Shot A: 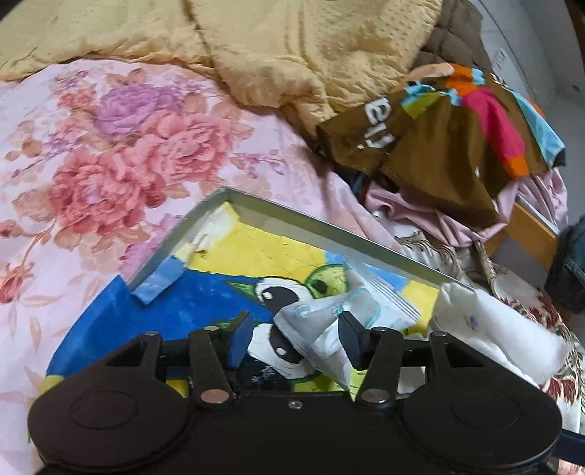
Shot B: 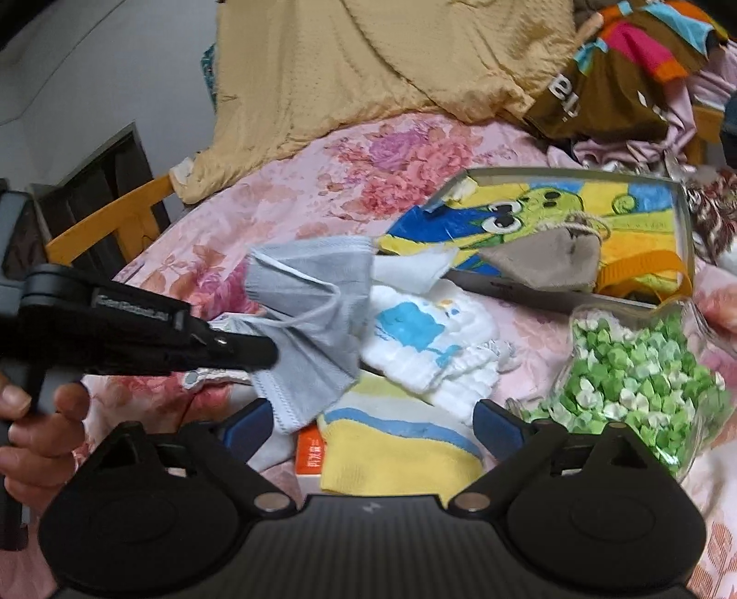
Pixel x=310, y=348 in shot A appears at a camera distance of 0.174 m.
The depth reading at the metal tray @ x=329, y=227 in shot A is 0.255 m.
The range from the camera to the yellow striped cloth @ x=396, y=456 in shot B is 0.158 m.
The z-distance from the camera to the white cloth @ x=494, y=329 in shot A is 0.138 m.
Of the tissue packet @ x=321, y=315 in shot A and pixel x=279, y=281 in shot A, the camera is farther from pixel x=279, y=281 in shot A.
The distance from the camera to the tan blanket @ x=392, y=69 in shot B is 0.743 m.
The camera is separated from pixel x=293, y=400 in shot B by 0.177 m.
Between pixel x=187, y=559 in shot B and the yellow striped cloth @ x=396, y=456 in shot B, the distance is 0.132 m.
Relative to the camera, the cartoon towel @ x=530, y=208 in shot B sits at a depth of 0.415 m.
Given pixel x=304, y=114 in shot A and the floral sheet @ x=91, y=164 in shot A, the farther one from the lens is pixel x=304, y=114 in shot A.
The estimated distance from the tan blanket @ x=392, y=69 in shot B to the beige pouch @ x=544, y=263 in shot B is 0.791 m.
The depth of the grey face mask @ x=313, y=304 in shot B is 0.186 m.
